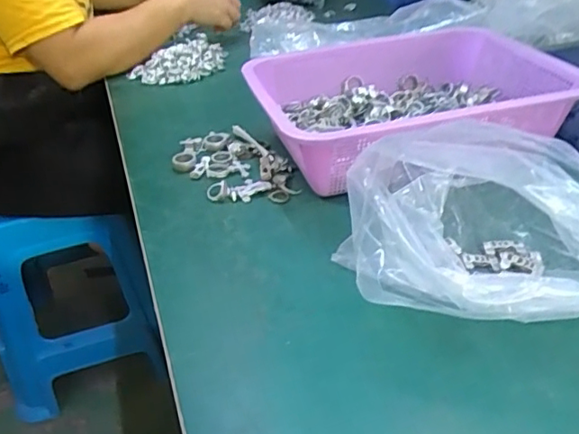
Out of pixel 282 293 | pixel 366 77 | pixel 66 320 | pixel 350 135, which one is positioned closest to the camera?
pixel 282 293

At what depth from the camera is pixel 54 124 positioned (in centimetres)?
87.1

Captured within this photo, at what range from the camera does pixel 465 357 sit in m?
0.36

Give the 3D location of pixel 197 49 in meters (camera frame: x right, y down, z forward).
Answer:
(-0.143, -0.259, 0.854)

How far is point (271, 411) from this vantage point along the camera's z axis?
331mm

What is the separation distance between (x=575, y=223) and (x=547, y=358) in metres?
0.09

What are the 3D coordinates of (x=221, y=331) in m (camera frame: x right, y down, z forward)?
(-0.049, 0.082, 0.388)

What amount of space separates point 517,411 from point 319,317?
0.14 m

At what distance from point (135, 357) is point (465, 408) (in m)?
0.97

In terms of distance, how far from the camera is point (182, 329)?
393 mm

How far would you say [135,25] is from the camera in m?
0.83

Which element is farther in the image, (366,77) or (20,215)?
(20,215)

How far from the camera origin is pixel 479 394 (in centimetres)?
33.9

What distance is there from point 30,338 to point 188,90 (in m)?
0.66

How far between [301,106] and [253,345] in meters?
0.34

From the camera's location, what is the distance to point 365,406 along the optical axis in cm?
33.7

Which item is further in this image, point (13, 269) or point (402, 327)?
point (13, 269)

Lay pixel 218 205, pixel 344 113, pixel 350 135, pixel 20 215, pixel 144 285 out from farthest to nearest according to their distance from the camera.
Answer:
pixel 144 285 > pixel 20 215 > pixel 344 113 > pixel 218 205 > pixel 350 135

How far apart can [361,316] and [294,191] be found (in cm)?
17.9

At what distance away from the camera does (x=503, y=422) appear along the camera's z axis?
32.5cm

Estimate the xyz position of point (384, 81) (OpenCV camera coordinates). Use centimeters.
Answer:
(11.6, -16.6, 69.1)

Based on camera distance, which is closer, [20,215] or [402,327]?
[402,327]

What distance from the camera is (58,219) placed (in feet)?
3.23
